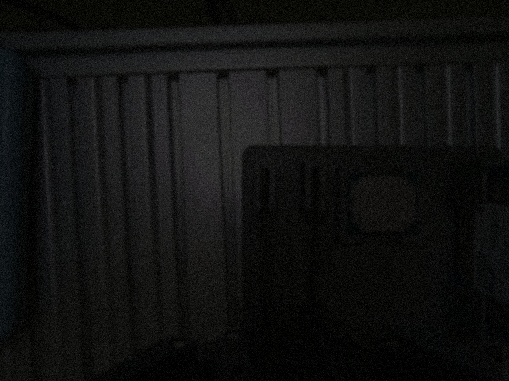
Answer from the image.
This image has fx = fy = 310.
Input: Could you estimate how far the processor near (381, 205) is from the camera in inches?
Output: 9.1
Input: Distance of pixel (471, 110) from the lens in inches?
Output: 10.0
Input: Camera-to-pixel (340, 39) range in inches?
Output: 9.8
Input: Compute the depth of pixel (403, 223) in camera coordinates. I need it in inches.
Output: 9.1
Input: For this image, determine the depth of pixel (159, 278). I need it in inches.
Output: 9.9
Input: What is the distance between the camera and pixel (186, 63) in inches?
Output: 9.8
